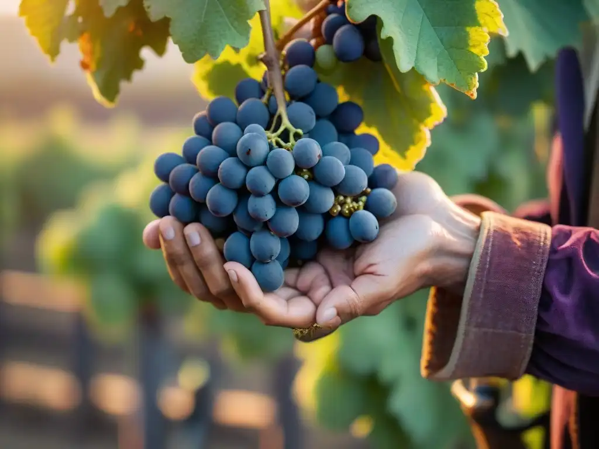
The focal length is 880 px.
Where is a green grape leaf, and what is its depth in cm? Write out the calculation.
Pixel: (392, 105)
Endpoints: (358, 61), (425, 152)
Size in pixels = √((425 - 358)² + (152 - 61)²) = 113 px
Physical size ≈ 6.1 cm
Depth = focal length · physical size / size in pixels = 880 · 6.1 / 113 = 47.5 cm
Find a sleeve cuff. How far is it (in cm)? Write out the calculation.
Pixel: (489, 304)
Endpoints: (453, 379), (530, 222)
Size in pixels = √((530 - 453)² + (379 - 222)²) = 175 px
Physical size ≈ 9.7 cm
Depth = focal length · physical size / size in pixels = 880 · 9.7 / 175 = 48.8 cm
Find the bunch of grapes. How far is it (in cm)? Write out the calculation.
Pixel: (279, 172)
Endpoints: (151, 194), (392, 167)
Size in pixels = √((392 - 151)² + (194 - 167)²) = 243 px
Physical size ≈ 12.1 cm
Depth = focal length · physical size / size in pixels = 880 · 12.1 / 243 = 43.8 cm
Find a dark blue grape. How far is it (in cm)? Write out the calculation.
Pixel: (348, 44)
Endpoints: (347, 24), (350, 61)
Size in pixels = √((350 - 347)² + (61 - 24)²) = 37 px
Physical size ≈ 1.9 cm
Depth = focal length · physical size / size in pixels = 880 · 1.9 / 37 = 45.2 cm
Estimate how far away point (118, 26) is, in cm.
46.4
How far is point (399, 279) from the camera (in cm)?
45.3
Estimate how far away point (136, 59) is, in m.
0.48
